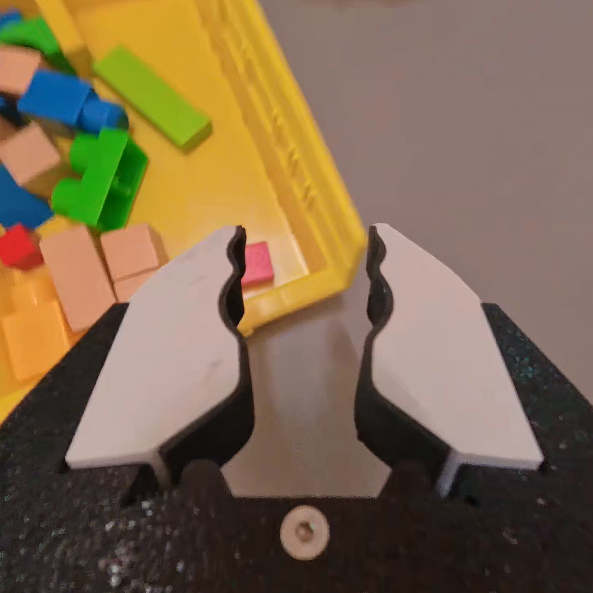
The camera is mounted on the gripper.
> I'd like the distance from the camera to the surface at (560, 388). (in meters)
0.072
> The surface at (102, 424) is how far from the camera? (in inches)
2.7
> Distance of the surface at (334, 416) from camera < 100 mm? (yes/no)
No.
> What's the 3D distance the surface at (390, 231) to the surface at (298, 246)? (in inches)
6.7
